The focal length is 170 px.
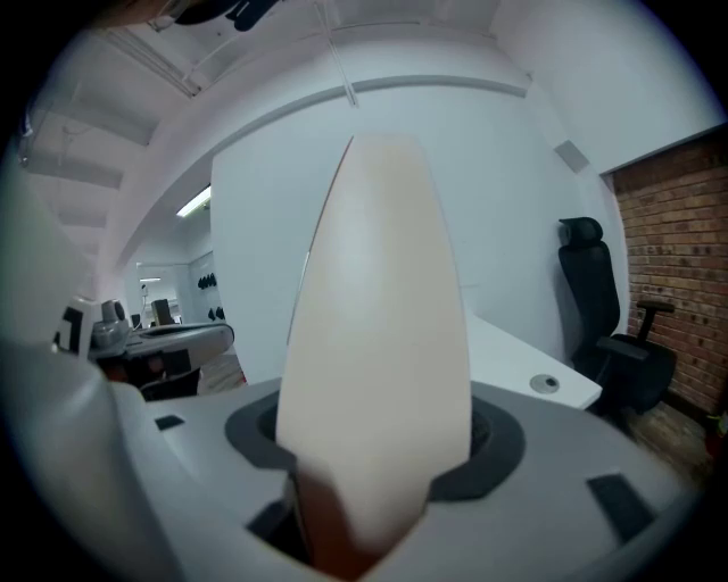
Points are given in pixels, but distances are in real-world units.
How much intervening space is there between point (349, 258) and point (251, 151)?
50.63 inches

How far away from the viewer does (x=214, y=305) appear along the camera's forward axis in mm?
3012

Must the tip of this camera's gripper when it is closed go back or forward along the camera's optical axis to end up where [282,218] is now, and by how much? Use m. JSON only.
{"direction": "forward", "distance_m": 0.679}

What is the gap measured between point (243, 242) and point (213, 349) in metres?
0.925

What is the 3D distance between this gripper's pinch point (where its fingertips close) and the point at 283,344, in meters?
0.899

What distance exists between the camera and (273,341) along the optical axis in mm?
853

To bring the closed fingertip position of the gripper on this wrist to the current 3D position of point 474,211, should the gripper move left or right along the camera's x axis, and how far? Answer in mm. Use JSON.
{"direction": "right", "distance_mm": 510}

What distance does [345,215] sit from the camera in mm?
90

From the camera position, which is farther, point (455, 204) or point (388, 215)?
point (455, 204)

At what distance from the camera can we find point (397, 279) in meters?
0.072

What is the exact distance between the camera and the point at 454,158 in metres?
0.673

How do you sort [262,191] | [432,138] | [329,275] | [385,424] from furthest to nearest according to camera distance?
[262,191] > [432,138] > [329,275] > [385,424]

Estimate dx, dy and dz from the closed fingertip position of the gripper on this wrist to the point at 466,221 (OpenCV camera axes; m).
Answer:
(0.465, -0.364, 0.591)

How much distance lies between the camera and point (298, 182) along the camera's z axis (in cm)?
76.1

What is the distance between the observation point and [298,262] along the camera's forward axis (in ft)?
2.609

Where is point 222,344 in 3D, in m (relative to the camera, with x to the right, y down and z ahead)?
(-0.151, 0.059, 0.144)

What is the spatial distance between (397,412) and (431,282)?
52 mm

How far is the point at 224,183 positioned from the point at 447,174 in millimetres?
1299

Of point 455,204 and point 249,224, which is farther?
point 249,224

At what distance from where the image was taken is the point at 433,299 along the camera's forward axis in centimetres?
6.8

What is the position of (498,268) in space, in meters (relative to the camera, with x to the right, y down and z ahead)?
(0.626, -0.094, 0.700)

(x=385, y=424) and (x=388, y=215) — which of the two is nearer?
(x=385, y=424)

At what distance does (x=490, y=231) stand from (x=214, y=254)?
154.1 cm

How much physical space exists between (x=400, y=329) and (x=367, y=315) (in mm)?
14

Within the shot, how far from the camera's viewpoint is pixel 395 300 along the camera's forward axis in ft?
0.223

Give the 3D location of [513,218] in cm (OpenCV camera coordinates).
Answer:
(72.7, -34.7, 66.8)

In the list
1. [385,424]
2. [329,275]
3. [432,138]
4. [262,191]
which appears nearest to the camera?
[385,424]
